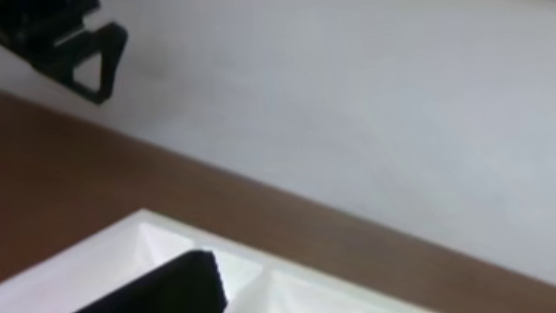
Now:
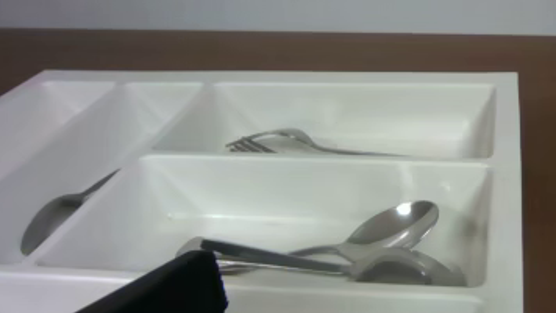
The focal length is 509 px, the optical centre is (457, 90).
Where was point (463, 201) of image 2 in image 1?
out of view
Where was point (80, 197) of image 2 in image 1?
out of view
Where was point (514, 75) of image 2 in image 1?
out of view
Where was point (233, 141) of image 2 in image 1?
out of view
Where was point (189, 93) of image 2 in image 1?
[250, 274]
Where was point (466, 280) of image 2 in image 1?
out of view
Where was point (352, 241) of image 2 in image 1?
out of view
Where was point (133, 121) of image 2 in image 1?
hidden
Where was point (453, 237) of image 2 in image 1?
out of view
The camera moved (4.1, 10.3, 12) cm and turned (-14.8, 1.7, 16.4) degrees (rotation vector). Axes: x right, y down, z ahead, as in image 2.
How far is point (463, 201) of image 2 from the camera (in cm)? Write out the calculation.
Same point in image 1: out of view, so can't triangulate
Depth ≈ 33.3 cm
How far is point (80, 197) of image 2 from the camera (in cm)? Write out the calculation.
Same point in image 1: out of view, so can't triangulate
Depth ≈ 36.5 cm
